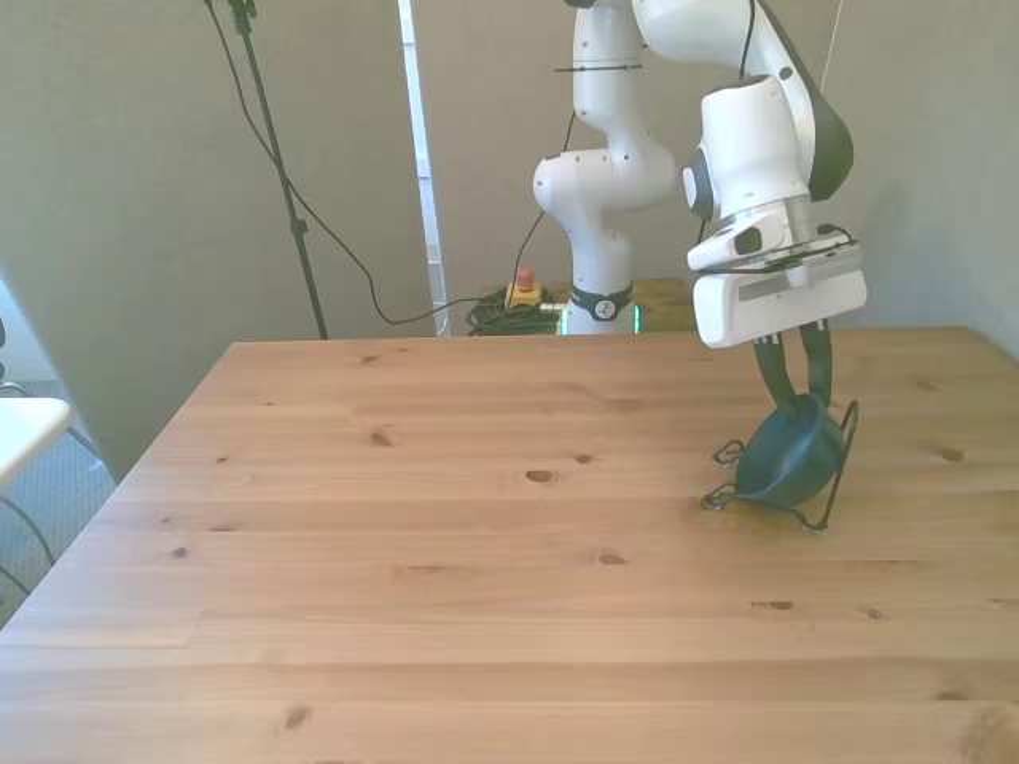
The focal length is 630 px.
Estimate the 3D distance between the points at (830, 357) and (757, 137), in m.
0.237
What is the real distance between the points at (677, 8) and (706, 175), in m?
0.215
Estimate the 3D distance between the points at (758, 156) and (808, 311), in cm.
16.2
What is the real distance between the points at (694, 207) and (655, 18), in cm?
23.6
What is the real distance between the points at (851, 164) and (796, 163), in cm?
12.4
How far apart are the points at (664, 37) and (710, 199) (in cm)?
22.9
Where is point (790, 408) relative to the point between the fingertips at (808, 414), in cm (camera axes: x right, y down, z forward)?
-2.8, -0.8, -2.2
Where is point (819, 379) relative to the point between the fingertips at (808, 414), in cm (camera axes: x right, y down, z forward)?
1.2, -3.7, 0.1
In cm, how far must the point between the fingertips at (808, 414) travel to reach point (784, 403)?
3.9
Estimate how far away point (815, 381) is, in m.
0.664
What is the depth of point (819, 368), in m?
0.656
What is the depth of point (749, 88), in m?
0.597
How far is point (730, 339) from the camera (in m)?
0.604
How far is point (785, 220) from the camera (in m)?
0.599
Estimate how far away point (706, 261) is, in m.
0.612
